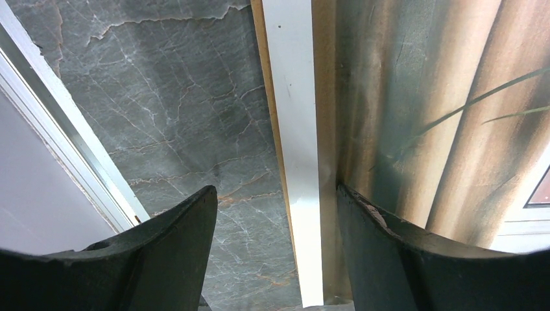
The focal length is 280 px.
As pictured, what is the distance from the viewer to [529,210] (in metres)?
0.157

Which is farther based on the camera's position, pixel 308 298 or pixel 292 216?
pixel 308 298

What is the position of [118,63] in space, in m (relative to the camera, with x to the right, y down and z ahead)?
(-0.067, -0.039, 0.116)

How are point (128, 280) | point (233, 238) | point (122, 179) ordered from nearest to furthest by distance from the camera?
point (128, 280) < point (122, 179) < point (233, 238)

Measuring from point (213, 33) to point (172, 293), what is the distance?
0.304 feet

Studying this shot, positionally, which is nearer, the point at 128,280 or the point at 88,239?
the point at 128,280

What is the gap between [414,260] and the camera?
0.210 feet

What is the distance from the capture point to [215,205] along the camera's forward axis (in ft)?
0.468

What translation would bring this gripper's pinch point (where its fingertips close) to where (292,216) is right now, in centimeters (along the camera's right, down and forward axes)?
(1.0, 1.7, 1.7)

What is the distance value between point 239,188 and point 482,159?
4.97 inches

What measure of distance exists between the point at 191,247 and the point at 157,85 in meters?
0.070

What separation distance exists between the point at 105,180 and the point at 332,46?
16.4 cm

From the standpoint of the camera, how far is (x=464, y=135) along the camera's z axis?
0.129 metres

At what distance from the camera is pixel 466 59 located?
0.109m

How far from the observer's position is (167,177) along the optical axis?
155 millimetres

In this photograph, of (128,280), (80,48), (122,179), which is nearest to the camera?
(128,280)

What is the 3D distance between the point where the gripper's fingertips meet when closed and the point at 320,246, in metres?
0.060

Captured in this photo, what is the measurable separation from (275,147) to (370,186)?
2.19 inches

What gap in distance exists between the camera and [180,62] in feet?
0.377

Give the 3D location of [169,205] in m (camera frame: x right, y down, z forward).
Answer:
(-0.067, 0.030, 0.170)

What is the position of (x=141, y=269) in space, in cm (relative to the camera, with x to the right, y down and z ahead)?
(-3.3, 2.7, 6.7)

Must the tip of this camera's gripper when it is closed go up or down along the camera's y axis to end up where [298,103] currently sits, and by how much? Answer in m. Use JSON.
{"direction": "up", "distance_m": 0.041}

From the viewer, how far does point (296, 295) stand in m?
0.235

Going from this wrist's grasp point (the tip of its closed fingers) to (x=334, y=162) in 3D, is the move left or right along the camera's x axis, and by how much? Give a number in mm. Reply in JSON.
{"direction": "right", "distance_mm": 30}

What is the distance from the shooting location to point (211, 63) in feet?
0.377

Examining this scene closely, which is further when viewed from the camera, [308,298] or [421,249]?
[308,298]

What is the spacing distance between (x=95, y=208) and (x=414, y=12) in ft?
0.896
